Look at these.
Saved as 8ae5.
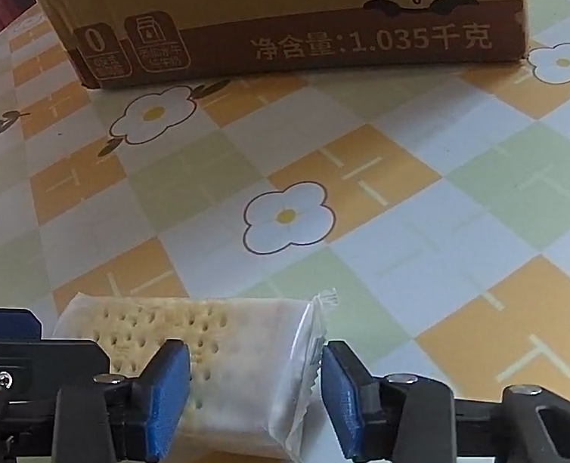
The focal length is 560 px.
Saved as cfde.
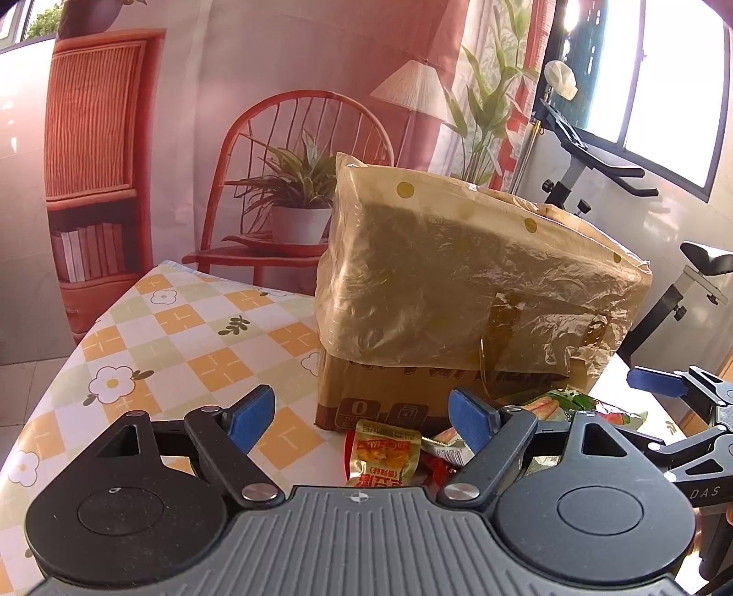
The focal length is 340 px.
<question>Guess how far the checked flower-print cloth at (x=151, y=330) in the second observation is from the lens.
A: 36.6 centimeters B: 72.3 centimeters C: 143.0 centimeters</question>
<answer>A</answer>
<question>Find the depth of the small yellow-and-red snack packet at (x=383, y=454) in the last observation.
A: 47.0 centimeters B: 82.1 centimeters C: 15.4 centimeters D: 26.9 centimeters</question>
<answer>D</answer>
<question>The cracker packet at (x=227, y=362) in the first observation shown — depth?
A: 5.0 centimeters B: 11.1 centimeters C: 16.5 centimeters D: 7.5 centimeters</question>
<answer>C</answer>
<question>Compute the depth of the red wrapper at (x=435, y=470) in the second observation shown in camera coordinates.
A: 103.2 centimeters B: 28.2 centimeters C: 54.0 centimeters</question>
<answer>B</answer>
